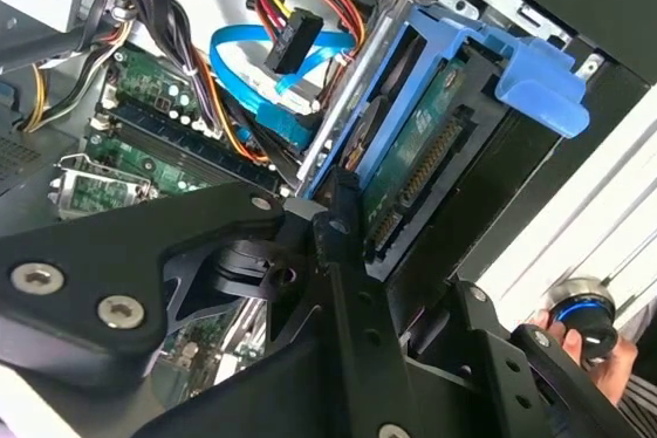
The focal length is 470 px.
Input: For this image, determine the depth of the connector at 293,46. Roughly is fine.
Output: 17 cm.
